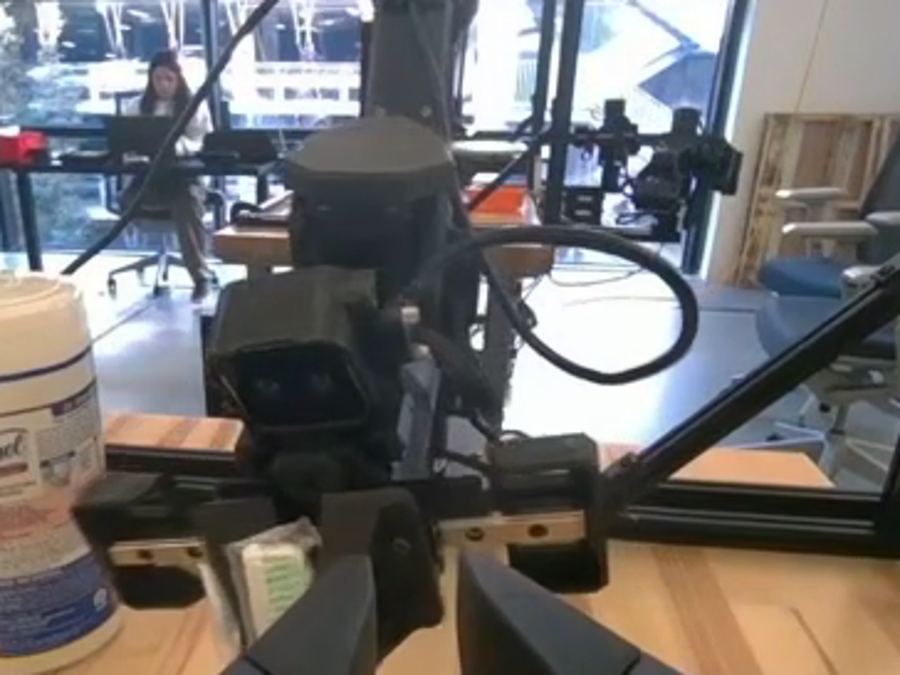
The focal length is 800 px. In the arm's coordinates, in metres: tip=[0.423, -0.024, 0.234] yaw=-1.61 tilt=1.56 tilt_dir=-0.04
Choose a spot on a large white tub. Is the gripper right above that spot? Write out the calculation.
Large white tub: pixel (1, 475)
Spot straight below the gripper: below the image
Error right in the image ~ -0.187 m
Error up in the image ~ 0.280 m
Image right, in the arm's axes = (cos(yaw), sin(yaw)) = (cos(-1.61), sin(-1.61)) = (-0.039, -0.999)
Image up, in the arm's axes = (-sin(yaw), cos(yaw)) = (0.999, -0.039)
Move = error right * image right + error up * image up = -0.187 * (-0.039, -0.999) + 0.280 * (0.999, -0.039) = (0.287, 0.176) m
New position = tip + move = (0.423, -0.024) + (0.287, 0.176) = (0.710, 0.152) m
Length of the move = sqrt(0.287**2 + 0.176**2) = 0.337 m
Lined up (within 0.02 m)? 0.337 >= 0.02, so no
